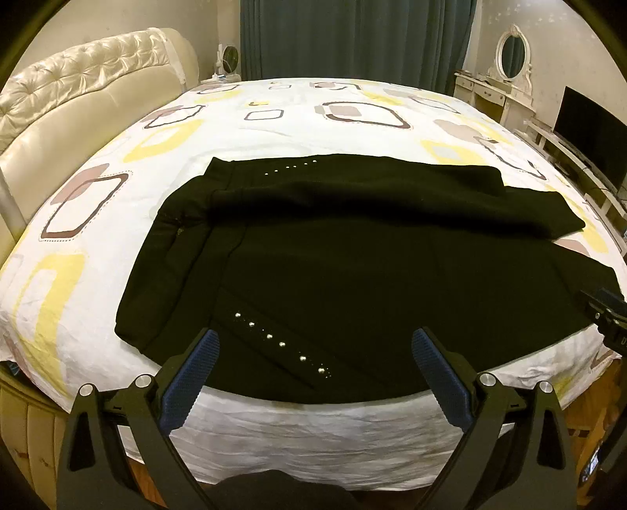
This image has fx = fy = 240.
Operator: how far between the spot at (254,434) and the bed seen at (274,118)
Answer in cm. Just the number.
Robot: 67.4
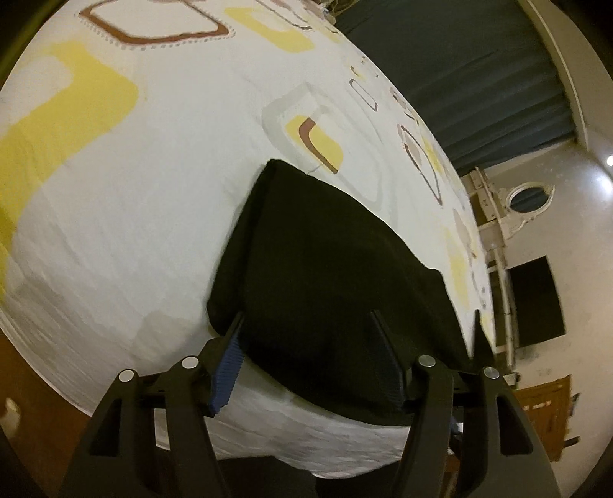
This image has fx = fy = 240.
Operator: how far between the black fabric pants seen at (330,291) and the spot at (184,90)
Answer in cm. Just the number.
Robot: 22.6
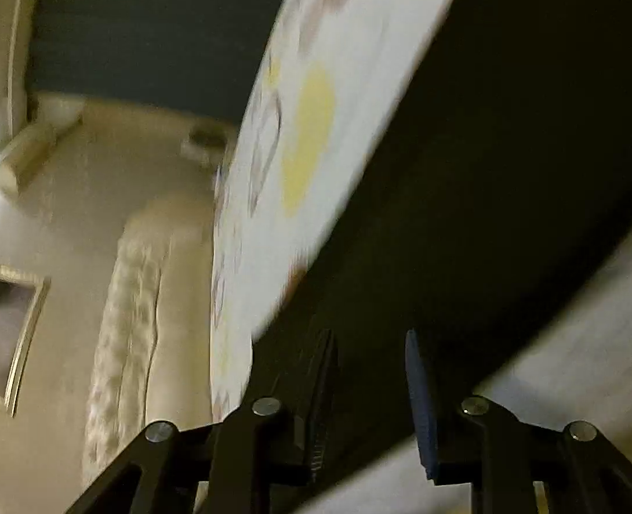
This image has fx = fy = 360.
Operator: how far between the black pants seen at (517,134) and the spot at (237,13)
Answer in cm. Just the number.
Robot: 304.6
